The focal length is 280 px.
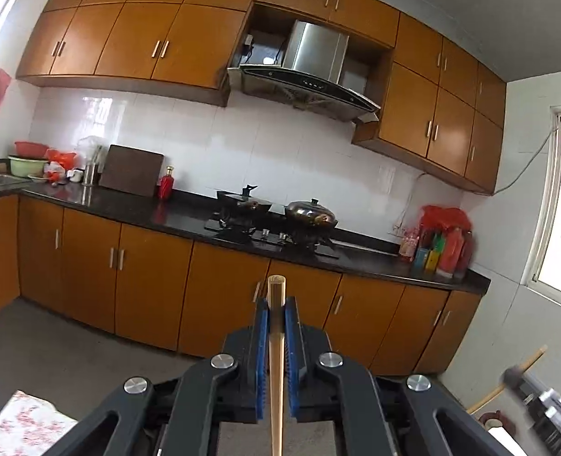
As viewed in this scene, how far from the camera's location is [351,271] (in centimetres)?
139.5

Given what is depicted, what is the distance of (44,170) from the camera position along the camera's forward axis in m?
1.381

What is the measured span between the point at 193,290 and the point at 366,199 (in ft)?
4.271

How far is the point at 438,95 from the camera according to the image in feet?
4.833

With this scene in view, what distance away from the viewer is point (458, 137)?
154.5 cm

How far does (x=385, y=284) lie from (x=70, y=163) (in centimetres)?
215.1

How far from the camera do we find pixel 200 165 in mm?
1735

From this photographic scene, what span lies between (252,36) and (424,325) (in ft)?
7.114

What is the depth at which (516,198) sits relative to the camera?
1445mm

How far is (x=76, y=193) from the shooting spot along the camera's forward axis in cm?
131.8

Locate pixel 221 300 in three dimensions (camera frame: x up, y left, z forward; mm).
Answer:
(-357, 292, 1338)

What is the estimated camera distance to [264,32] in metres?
1.593

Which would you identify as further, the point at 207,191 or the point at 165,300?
the point at 207,191

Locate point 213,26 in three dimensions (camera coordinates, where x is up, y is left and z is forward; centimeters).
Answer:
(112.1, 36.5, 123.8)

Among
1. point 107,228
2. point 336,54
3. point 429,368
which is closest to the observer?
point 107,228

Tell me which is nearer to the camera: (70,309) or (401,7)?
(70,309)

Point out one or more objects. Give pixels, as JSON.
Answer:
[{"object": "wooden chopstick", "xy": [276, 377]}]

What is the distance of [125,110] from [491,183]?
2.669 m
